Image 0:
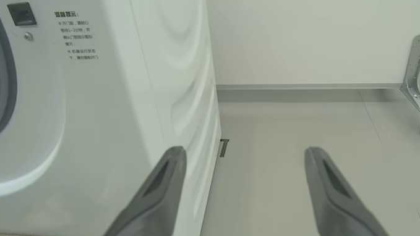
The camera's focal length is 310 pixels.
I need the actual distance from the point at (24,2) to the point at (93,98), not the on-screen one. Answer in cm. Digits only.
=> 10.5
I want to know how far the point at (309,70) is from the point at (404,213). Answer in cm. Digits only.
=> 49.4
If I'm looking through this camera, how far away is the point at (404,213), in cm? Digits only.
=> 59.5
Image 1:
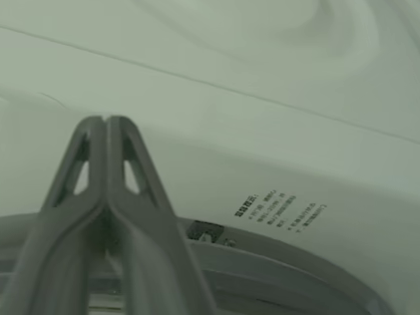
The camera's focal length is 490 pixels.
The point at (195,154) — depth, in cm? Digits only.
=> 25.4
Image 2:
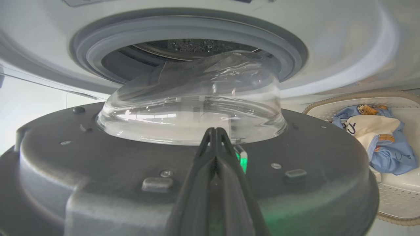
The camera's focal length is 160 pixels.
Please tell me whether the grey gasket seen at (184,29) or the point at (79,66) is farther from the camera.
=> point at (79,66)
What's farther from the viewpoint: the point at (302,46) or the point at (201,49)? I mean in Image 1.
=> point at (302,46)
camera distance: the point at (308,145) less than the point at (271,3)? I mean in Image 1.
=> Yes.
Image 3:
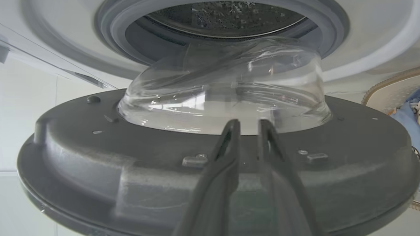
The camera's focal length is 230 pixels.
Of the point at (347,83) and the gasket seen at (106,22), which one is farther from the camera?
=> point at (347,83)
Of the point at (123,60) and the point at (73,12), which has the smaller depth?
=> point at (73,12)
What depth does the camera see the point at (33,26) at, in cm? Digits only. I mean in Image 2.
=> 13.5
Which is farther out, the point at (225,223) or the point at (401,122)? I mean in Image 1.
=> point at (401,122)
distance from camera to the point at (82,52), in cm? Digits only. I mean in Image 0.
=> 30.6
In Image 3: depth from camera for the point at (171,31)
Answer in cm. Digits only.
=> 41.1
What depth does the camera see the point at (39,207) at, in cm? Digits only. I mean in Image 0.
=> 43.5
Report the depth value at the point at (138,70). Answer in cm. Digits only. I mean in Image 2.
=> 31.5
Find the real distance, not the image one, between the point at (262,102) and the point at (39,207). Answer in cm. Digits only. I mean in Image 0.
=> 77.9
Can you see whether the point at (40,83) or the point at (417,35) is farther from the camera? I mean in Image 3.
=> point at (40,83)
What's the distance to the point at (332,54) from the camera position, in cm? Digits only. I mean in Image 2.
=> 15.5
